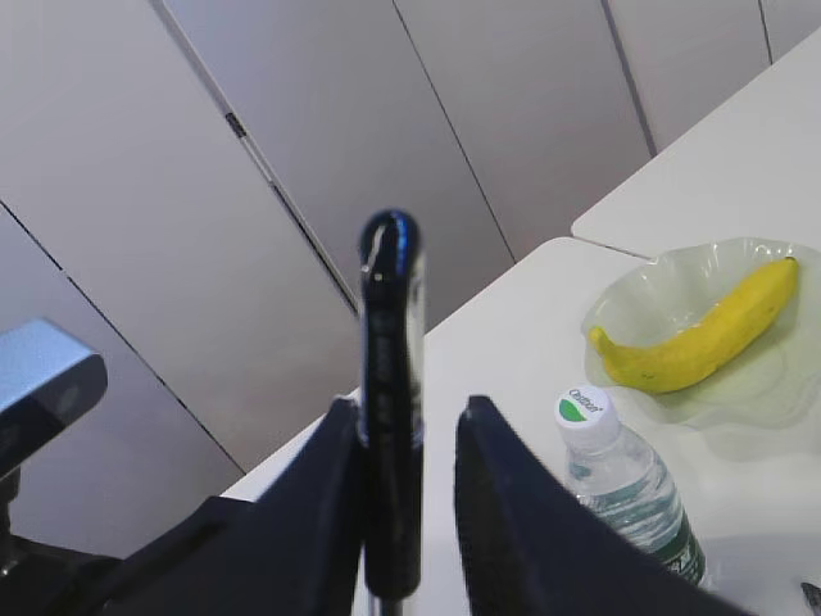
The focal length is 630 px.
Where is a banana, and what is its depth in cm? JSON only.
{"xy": [699, 339], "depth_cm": 54.3}
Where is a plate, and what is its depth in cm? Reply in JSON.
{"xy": [667, 263], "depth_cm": 62.0}
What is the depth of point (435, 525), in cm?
56.0
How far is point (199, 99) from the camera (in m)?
1.136
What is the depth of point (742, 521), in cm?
43.9
